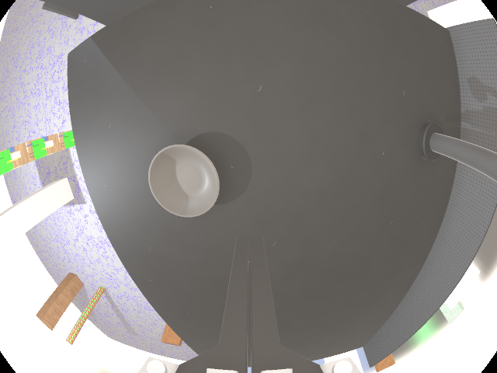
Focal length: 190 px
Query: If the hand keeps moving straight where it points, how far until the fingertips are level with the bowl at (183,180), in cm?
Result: 22.8 cm or so.
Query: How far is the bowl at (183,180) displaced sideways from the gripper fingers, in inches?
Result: That's 4.6 in left.
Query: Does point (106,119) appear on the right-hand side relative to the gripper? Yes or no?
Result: no
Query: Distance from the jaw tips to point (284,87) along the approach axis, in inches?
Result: It's 9.0 in.
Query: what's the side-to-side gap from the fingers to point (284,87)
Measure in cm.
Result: Roughly 5.4 cm right for point (284,87).
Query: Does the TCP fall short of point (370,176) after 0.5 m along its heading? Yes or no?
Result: no
